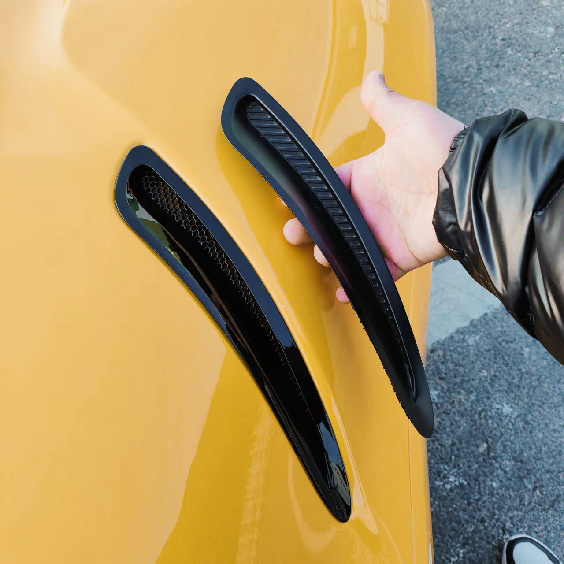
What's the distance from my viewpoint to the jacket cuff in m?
Approximately 0.565 m

